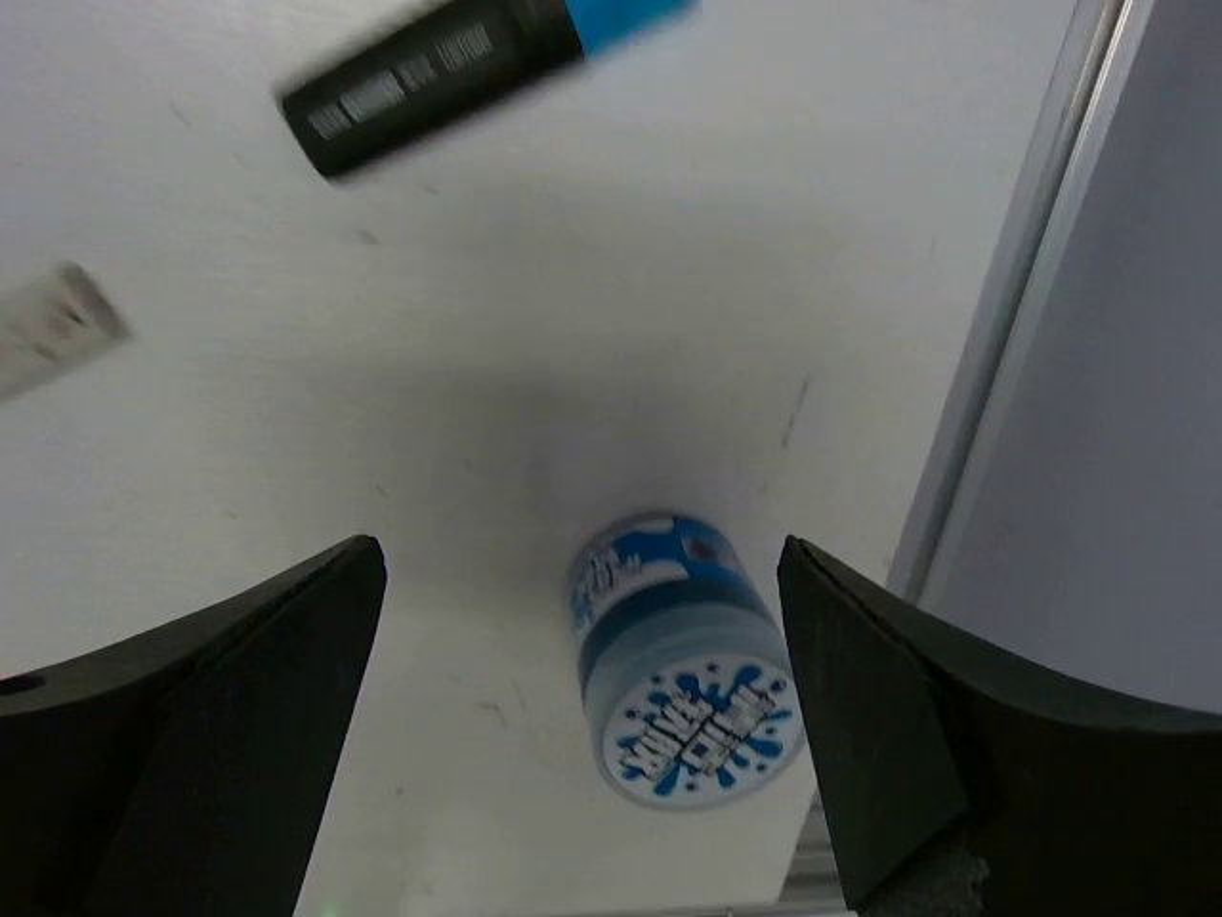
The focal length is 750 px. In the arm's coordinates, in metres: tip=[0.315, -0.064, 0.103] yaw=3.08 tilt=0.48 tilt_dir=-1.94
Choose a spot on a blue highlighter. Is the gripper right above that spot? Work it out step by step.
Blue highlighter: at (478, 67)
Where the gripper would land: (545, 401)
Gap right in the picture ≈ -0.016 m
Gap up in the picture ≈ 0.090 m
Picture right, in the arm's axes = (cos(yaw), sin(yaw)) = (cos(3.08), sin(3.08)) = (-0.998, 0.062)
Picture up, in the arm's axes = (-sin(yaw), cos(yaw)) = (-0.062, -0.998)
Move = gap right × picture right + gap up × picture up = -0.016 × (-0.998, 0.062) + 0.090 × (-0.062, -0.998) = (0.010, -0.091) m
Target = tip + move = (0.315, -0.064) + (0.010, -0.091) = (0.325, -0.155) m
Length of the move = √(0.010² + (-0.091)²) = 0.092 m
Lined up (within 0.02 m)? 0.092 ≥ 0.02, so no
